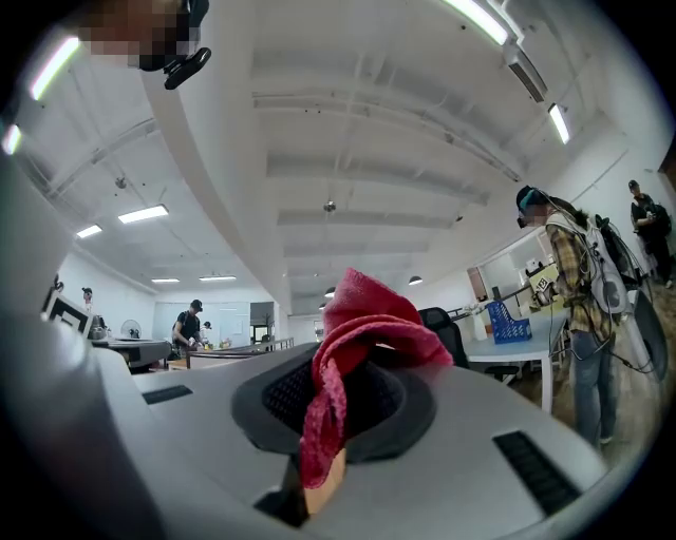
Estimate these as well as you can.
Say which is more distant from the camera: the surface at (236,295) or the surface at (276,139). The surface at (236,295).
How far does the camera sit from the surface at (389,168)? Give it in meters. Approx. 2.68 m.
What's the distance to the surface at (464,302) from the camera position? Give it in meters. Approx. 4.59 m.
